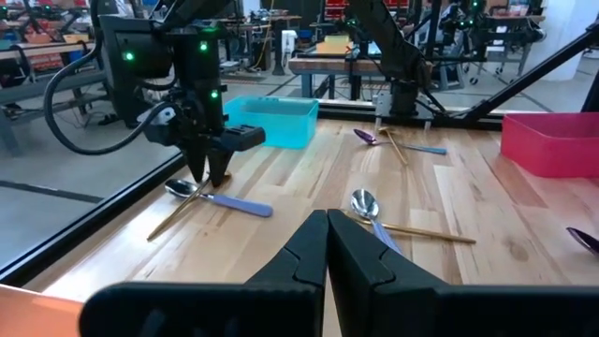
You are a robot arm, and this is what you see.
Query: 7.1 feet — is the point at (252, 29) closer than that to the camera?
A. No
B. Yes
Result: A
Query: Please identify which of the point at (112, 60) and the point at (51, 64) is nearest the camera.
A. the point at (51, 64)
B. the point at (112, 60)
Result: B
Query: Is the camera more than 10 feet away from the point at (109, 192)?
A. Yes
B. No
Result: B
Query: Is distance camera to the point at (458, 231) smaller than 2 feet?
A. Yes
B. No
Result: A
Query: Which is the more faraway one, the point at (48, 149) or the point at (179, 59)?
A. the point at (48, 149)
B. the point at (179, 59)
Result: A
